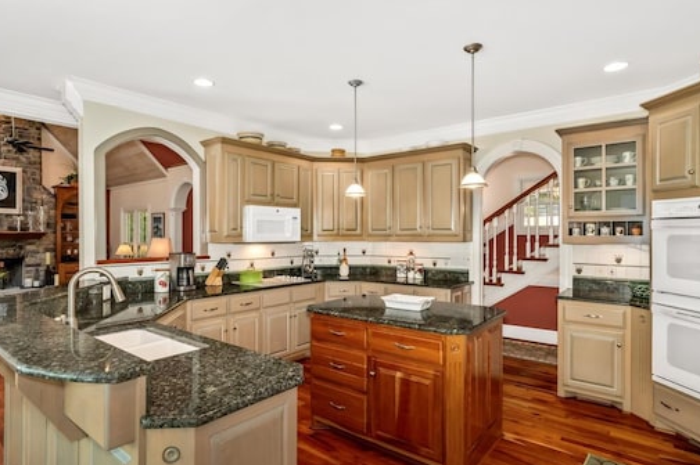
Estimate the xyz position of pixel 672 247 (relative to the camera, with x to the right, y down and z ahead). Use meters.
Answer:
(2.34, 0.11, 3.03)

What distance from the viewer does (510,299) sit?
5920 mm

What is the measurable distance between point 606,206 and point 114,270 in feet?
15.0

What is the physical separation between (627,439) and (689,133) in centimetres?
225

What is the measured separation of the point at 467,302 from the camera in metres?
4.87

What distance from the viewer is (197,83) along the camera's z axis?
11.8ft

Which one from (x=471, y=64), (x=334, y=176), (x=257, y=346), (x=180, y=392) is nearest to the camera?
(x=180, y=392)

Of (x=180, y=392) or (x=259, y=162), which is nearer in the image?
(x=180, y=392)

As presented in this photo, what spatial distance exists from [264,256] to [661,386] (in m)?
4.07

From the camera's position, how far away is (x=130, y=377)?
1119mm

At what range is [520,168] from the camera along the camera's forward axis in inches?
313

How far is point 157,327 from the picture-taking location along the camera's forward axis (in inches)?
88.3

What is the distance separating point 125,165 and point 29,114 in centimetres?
474

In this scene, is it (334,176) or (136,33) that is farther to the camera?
(334,176)

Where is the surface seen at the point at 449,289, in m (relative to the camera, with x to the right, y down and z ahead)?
(1.08, 0.63, 4.45)

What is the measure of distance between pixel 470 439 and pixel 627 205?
2.67m

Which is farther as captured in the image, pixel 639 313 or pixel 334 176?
pixel 334 176

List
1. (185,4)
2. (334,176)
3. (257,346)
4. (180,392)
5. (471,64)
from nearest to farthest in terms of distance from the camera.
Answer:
(180,392) → (185,4) → (471,64) → (257,346) → (334,176)

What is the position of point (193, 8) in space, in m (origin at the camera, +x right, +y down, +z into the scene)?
(-0.92, -1.31, 2.40)

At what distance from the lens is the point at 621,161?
378cm

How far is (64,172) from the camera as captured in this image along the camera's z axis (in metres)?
8.50

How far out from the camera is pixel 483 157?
487 cm

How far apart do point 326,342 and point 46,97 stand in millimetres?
3503
